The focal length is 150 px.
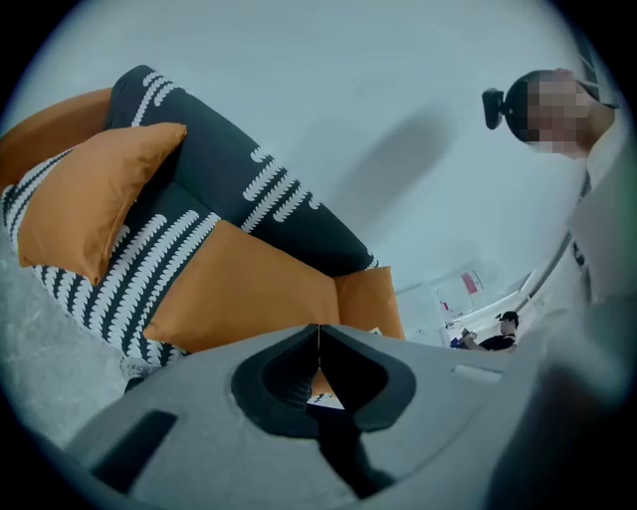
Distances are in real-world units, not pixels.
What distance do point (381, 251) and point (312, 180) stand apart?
526 millimetres

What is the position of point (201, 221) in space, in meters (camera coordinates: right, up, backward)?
(-0.444, 0.116, -0.481)

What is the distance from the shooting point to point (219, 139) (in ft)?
1.261

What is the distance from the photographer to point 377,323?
0.519 meters

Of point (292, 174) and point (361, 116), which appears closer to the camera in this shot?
point (361, 116)

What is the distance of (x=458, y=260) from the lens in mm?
812

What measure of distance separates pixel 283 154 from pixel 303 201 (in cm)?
19.0

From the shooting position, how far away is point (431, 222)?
638 millimetres

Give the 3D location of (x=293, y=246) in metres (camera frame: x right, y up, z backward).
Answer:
(-0.113, 0.025, -0.653)

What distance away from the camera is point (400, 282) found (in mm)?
1005

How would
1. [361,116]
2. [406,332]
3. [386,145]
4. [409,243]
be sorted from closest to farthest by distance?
[361,116] < [386,145] < [409,243] < [406,332]

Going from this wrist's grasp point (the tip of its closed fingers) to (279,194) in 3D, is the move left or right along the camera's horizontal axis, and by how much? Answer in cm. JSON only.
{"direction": "left", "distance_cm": 15.3}

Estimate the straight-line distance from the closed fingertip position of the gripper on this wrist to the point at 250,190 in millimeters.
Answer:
539

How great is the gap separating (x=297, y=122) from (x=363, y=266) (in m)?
0.708

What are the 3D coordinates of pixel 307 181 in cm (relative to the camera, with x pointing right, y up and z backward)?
(-4.6, 27.6, -55.6)

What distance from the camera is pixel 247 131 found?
1.375ft

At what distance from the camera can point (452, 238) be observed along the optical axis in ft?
2.273

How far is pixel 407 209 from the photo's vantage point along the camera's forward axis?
0.606 metres

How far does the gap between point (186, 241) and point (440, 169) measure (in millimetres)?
977

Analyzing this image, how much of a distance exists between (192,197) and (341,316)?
0.765 m

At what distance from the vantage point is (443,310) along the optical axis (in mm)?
806

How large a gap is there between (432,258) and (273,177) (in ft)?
3.224

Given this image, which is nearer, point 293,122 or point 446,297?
point 293,122

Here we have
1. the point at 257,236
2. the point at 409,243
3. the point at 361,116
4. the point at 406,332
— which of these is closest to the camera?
the point at 361,116

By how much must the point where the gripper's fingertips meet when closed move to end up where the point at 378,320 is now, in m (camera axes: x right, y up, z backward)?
(0.222, -0.208, -0.416)

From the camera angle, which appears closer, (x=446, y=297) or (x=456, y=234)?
(x=456, y=234)

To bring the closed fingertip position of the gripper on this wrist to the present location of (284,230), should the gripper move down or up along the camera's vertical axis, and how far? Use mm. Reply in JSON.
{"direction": "up", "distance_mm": 142}
